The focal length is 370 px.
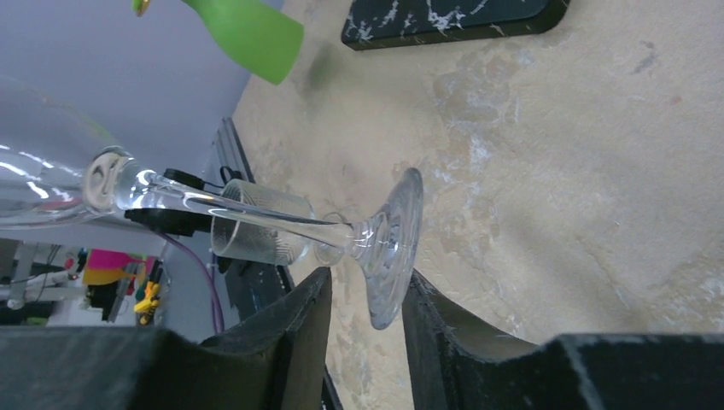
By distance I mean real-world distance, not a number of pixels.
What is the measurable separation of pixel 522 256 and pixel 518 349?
20.8 centimetres

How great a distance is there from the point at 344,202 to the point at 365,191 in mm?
34

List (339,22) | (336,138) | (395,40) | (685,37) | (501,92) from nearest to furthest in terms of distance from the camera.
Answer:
(685,37)
(501,92)
(395,40)
(336,138)
(339,22)

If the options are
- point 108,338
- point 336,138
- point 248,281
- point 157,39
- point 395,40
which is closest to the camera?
point 108,338

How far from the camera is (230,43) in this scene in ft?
1.364

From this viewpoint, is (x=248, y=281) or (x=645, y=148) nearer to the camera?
(x=645, y=148)

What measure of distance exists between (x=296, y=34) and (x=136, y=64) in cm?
40.8

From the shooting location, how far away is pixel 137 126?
727 millimetres

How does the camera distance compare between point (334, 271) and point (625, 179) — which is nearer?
point (625, 179)

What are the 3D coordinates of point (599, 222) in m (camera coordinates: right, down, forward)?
(0.127, 0.007, 0.202)

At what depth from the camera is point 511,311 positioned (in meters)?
0.229

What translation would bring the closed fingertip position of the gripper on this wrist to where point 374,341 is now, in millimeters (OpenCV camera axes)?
(6, 84, 164)

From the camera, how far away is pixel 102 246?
3.335 feet

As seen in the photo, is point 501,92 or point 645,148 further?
point 501,92

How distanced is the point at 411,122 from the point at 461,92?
55 millimetres

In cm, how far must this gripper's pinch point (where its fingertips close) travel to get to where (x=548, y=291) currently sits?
12.7

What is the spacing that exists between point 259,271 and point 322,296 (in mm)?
413

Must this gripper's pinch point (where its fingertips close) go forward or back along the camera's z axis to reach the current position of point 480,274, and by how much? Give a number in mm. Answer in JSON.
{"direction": "forward", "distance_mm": 103}

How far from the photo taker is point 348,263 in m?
0.362

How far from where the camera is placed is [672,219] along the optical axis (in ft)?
0.584

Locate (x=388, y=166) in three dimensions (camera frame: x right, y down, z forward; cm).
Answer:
(1.8, -4.0, 34.8)

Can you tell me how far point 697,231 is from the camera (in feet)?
0.558

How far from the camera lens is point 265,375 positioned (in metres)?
0.061

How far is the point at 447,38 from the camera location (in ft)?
1.030

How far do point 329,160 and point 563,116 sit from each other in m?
0.261

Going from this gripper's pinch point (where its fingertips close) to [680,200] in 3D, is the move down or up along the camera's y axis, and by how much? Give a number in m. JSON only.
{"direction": "up", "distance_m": 0.031}

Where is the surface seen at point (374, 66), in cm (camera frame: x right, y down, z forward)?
(0.6, -15.6, 40.1)
